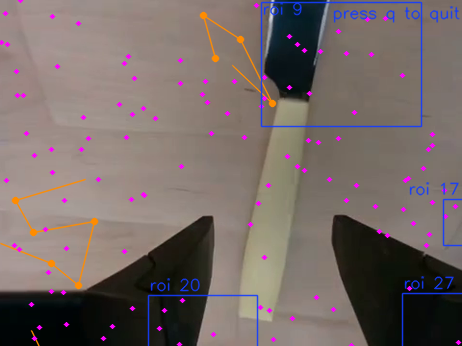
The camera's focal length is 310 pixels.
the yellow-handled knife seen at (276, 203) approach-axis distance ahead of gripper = 1.0 inches
